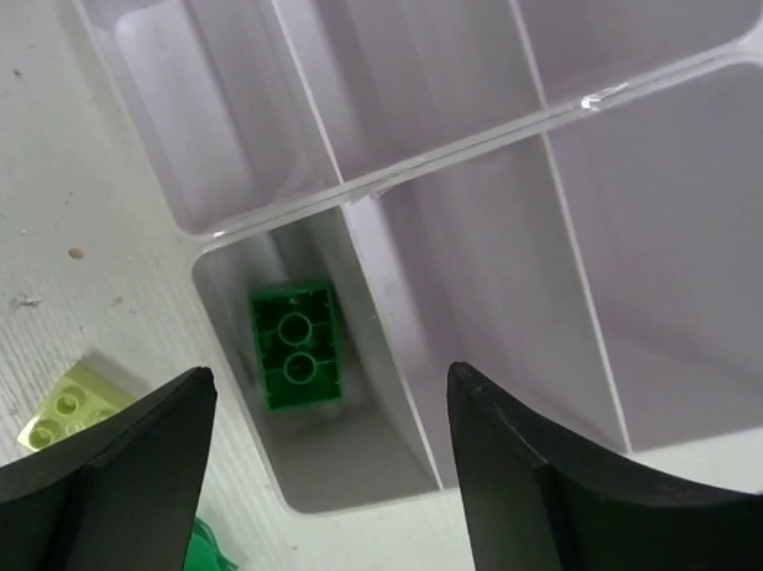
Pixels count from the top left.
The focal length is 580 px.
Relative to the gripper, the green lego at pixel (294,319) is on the left.
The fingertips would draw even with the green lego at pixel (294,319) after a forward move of 6.2 centimetres.
